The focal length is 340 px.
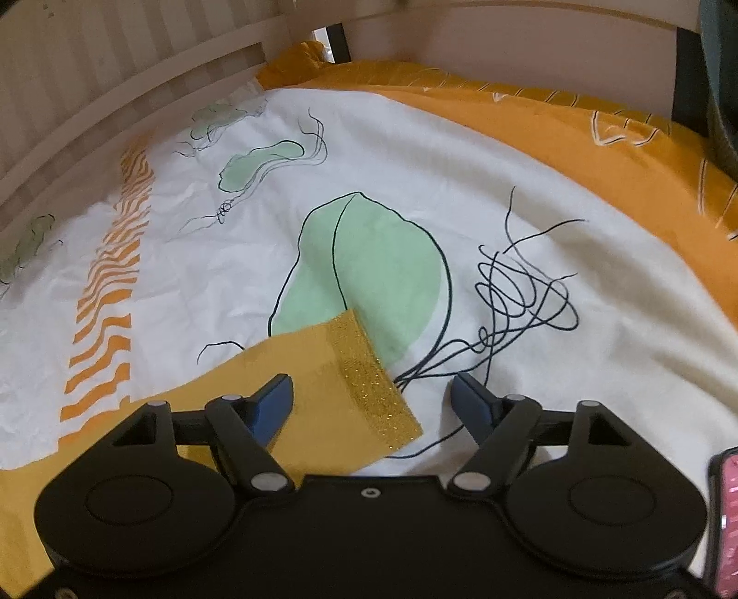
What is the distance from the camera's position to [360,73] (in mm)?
500

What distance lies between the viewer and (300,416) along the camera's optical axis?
13.3 cm

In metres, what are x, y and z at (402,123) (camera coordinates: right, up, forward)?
(0.024, 0.145, 0.249)

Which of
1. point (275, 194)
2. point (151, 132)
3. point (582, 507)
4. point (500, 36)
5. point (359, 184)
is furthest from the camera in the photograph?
point (151, 132)

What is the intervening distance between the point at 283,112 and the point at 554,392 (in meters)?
0.445

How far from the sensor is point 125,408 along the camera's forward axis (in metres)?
0.155

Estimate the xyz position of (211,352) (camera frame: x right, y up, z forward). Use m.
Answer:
(-0.091, -0.028, 0.178)

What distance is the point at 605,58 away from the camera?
0.735 feet

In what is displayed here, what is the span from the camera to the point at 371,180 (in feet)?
0.731

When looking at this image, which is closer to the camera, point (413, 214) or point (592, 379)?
point (592, 379)

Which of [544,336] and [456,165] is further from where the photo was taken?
[456,165]

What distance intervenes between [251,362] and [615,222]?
202mm

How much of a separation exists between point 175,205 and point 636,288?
438 millimetres

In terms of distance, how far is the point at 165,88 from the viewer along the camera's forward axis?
70.3 cm

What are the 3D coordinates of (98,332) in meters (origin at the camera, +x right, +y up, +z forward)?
(-0.225, -0.024, 0.215)

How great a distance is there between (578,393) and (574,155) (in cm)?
16.0

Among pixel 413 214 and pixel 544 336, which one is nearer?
pixel 544 336

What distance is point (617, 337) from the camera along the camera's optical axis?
11.7cm

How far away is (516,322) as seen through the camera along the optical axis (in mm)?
134

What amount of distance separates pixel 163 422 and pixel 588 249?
0.184 m

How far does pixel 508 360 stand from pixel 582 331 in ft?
0.117

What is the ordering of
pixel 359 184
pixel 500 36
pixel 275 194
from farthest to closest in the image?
pixel 500 36, pixel 275 194, pixel 359 184

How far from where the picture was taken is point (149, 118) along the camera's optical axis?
0.710 meters
